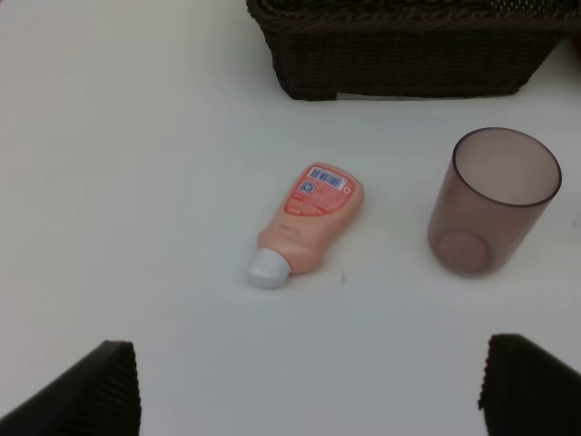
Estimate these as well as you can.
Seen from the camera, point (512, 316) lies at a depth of 40.7 centimetres.
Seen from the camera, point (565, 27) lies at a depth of 45.1 centimetres.
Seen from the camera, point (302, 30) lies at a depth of 44.3 centimetres.
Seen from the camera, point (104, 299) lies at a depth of 40.5 centimetres.
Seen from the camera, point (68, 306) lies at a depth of 40.1 centimetres.
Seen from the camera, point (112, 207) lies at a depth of 45.6 centimetres.
